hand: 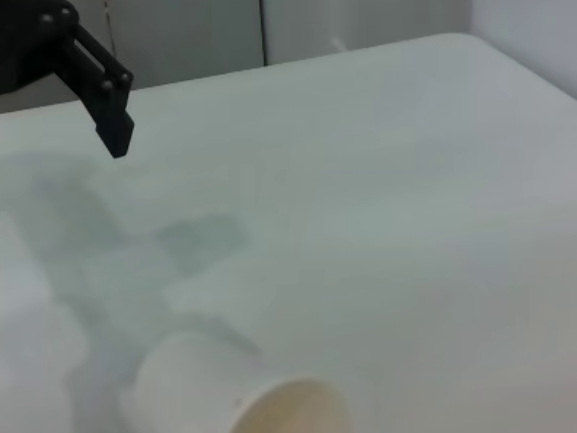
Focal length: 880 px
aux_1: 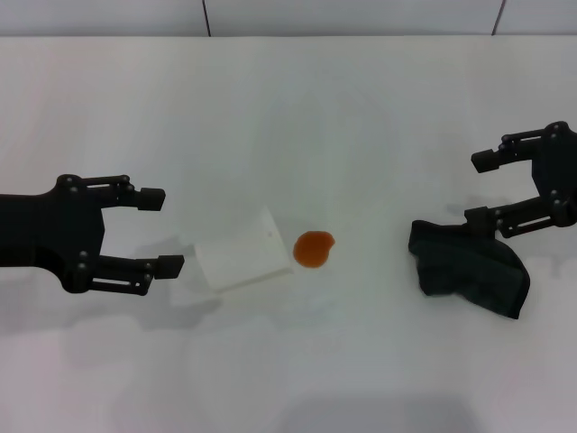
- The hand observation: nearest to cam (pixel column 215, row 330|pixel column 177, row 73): Pixel column 215, row 330
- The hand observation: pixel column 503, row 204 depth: 62.0 centimeters
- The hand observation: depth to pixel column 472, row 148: 69.0 centimeters
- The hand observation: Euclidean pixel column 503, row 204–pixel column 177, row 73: 129.1 centimeters
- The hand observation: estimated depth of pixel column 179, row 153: 69.6 centimeters
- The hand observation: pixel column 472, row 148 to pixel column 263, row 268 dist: 22.0 centimeters
